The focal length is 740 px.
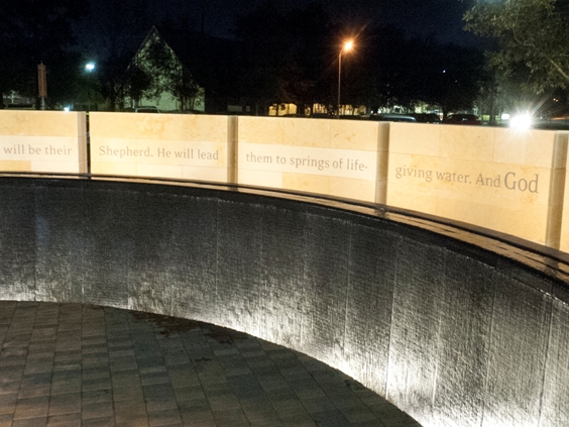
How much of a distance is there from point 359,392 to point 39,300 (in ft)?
16.6

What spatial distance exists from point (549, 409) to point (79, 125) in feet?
30.3

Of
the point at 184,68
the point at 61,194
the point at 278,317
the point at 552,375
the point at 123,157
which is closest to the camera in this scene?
the point at 552,375

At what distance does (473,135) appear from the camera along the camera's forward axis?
322 inches

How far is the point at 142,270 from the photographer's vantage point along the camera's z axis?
31.5ft

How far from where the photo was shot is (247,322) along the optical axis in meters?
8.76

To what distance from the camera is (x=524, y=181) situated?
24.9ft

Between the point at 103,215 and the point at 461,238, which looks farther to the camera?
the point at 103,215

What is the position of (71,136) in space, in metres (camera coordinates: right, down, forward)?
(-3.40, -1.22, 11.81)

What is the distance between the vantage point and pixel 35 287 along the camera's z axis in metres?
10.0

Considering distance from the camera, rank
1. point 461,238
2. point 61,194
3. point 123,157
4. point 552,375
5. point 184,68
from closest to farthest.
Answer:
point 552,375 < point 461,238 < point 61,194 < point 123,157 < point 184,68

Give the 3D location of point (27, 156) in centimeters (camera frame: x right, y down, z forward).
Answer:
(-410, -90, 1182)

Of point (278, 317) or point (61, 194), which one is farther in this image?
point (61, 194)

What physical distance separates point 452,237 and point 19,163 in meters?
8.19

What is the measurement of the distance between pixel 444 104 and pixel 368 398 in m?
70.2

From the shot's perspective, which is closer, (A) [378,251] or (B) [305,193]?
(A) [378,251]

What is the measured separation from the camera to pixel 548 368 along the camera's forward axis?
431cm

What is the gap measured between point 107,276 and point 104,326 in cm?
89

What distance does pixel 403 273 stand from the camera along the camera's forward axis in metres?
6.39

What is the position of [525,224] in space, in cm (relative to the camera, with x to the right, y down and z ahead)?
(245, 12, 757)

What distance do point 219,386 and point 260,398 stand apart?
1.67 ft

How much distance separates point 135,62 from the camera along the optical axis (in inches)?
2162

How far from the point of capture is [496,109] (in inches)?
3008
